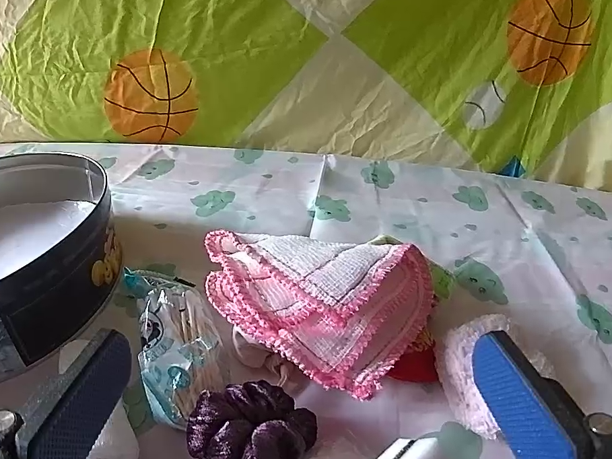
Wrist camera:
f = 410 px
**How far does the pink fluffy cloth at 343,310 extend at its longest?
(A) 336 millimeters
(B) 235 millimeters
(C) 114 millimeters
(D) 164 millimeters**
(C)

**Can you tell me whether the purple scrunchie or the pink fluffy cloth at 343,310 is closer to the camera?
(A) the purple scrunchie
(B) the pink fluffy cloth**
(A)

